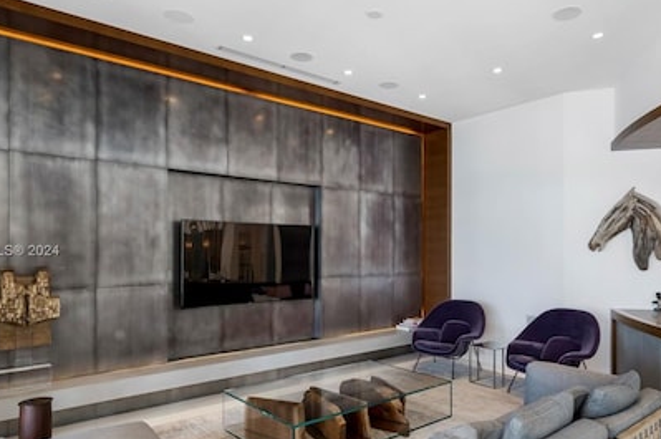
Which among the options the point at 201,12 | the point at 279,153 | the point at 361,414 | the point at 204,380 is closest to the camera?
the point at 361,414

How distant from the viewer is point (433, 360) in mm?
6617

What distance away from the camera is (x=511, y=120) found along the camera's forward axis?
20.8 ft

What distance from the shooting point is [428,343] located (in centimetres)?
577

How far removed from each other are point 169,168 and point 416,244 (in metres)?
3.83

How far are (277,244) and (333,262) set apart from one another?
34.8 inches

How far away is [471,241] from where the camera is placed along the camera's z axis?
676cm

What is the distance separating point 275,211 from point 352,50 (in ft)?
6.96

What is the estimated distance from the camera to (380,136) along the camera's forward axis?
7028mm

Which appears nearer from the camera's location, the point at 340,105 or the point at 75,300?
the point at 75,300

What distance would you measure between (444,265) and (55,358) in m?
4.92

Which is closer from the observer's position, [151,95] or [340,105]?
[151,95]

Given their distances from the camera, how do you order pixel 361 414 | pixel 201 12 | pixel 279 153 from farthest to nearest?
pixel 279 153 → pixel 201 12 → pixel 361 414

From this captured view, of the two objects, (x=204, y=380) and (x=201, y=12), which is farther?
(x=204, y=380)

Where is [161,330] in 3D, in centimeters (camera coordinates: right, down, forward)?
(-169, 114, 502)

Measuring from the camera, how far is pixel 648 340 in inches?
166

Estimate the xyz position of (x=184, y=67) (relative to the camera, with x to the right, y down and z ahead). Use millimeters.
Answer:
(-1448, -1528, 5174)

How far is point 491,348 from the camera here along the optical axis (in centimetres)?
586

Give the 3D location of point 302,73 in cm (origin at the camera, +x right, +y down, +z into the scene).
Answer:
(-28, -158, 543)

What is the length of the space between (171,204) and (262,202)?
1067 mm

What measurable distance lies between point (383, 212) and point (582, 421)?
190 inches

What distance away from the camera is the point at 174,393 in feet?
16.3

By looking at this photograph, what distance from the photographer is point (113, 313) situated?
4.78m
